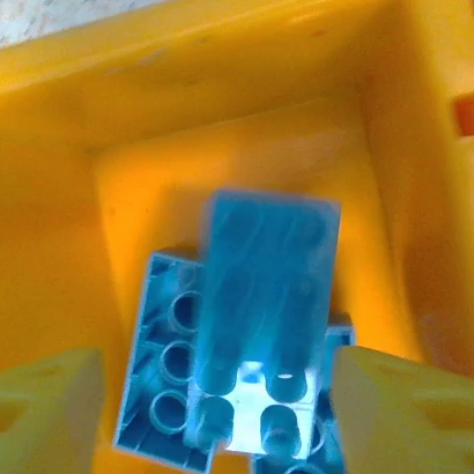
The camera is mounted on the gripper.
Suppose the robot wants the orange-yellow bin located at <2, 220> to leave its view as fast as possible. Should it rotate the camera left or right? Right
Would nudging the camera rightward bring the orange-yellow bin located at <2, 220> closer to the middle of the view? No
